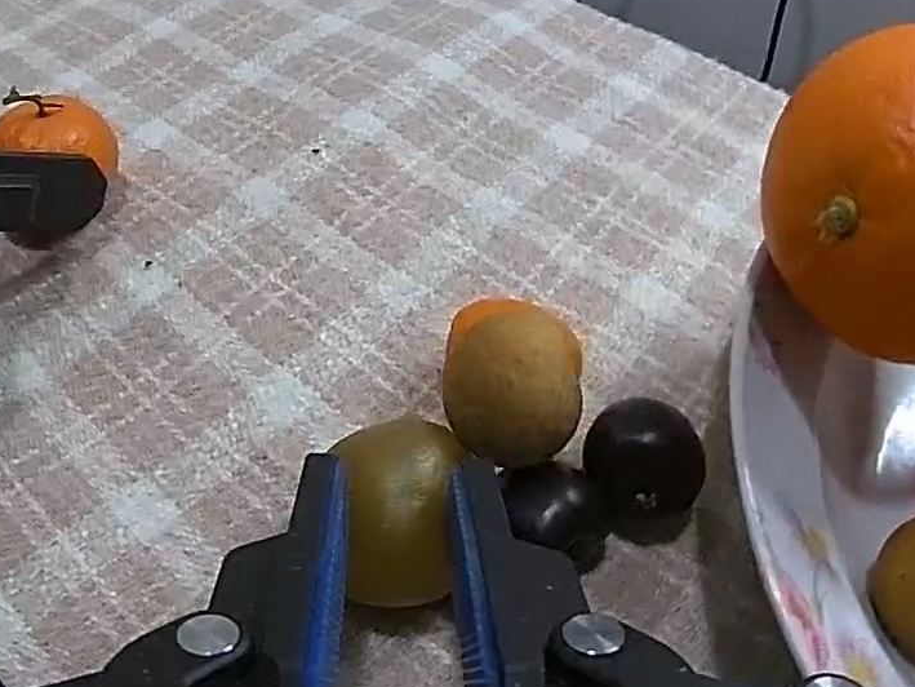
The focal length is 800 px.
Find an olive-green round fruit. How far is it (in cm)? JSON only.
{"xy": [398, 465], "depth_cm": 13.1}
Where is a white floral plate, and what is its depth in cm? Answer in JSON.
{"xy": [843, 442], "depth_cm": 14.5}
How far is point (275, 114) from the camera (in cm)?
23.5
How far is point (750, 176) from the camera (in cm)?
21.9
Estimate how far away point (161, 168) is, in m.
0.22
